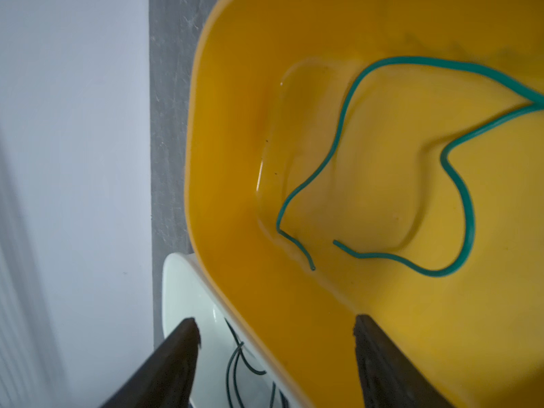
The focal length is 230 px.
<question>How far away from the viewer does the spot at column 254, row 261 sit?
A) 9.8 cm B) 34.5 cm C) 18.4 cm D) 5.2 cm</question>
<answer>C</answer>
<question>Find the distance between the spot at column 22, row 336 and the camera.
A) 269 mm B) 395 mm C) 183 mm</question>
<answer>B</answer>
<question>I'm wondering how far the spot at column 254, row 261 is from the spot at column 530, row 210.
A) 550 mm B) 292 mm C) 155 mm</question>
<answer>C</answer>
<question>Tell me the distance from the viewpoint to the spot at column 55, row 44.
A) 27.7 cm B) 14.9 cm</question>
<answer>A</answer>
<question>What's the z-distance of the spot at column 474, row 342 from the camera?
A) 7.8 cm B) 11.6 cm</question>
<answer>B</answer>
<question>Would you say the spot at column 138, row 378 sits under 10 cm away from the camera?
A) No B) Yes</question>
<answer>B</answer>
